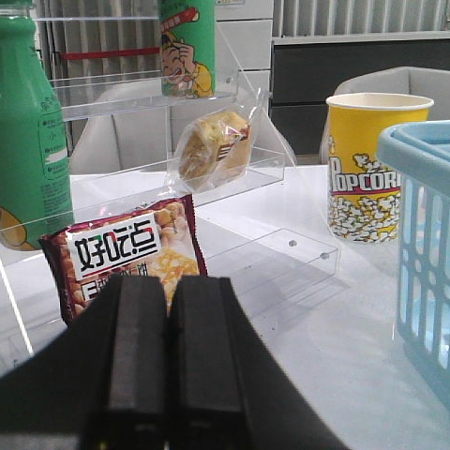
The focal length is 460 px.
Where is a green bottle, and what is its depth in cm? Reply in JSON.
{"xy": [24, 132], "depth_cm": 35.1}
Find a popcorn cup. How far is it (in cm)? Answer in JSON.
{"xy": [366, 165], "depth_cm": 56.2}
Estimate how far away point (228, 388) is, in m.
0.073
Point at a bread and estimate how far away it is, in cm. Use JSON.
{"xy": [216, 147], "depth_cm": 46.8}
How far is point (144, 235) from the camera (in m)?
0.383
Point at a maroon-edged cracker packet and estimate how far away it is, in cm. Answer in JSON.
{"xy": [127, 253], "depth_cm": 37.3}
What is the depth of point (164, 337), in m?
0.091
